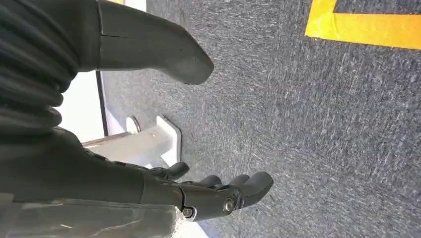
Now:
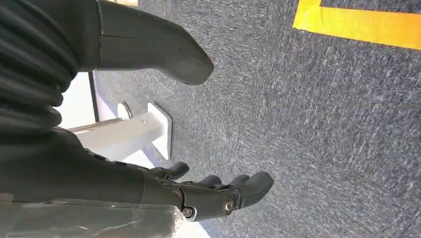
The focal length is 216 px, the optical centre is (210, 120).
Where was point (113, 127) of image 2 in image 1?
[121, 141]
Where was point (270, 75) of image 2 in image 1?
[282, 84]
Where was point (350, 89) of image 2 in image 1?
[371, 97]
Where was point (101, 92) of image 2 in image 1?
[110, 107]
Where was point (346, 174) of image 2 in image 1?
[371, 188]
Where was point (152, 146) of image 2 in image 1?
[161, 160]
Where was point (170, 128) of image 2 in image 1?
[179, 141]
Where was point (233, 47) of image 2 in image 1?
[242, 58]
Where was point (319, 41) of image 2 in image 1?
[334, 48]
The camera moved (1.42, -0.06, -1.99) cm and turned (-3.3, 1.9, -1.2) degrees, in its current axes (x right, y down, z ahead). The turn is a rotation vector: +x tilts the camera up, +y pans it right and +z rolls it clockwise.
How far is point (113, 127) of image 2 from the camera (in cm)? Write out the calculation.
In image 1: (121, 141)
Lens distortion: small
With the camera's turn undone = (121, 141) rotated by (3.3, -1.9, 1.2) degrees = (113, 127)
Parallax in x = 113 - 113 = 0 px, too small to triangulate
Depth ≈ 116.6 cm
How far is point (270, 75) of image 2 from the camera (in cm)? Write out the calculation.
In image 1: (282, 84)
Lens distortion: small
With the camera's turn undone = (282, 84) rotated by (3.3, -1.9, 1.2) degrees = (276, 73)
Parallax in x = 276 - 270 = 6 px, too small to triangulate
Depth ≈ 67.9 cm
